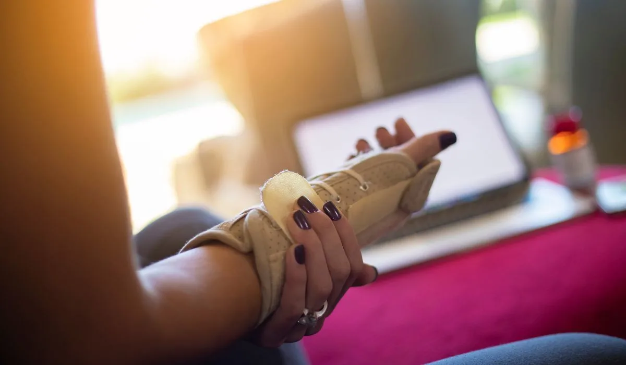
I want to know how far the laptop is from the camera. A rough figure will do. The laptop has a depth from the camera of 807 millimeters.
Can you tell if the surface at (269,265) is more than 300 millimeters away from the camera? Yes.
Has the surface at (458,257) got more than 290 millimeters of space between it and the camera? Yes.
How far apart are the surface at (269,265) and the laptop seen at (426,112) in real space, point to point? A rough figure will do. The surface at (269,265) and the laptop seen at (426,112) sit about 443 millimeters from each other.
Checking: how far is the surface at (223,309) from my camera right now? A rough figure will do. The range from the camera to the surface at (223,309) is 388 millimeters.
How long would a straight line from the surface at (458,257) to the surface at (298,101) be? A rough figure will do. The surface at (298,101) lies at a distance from the surface at (458,257) of about 514 millimeters.
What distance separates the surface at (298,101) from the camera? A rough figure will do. Looking through the camera, the surface at (298,101) is about 1108 millimeters away.
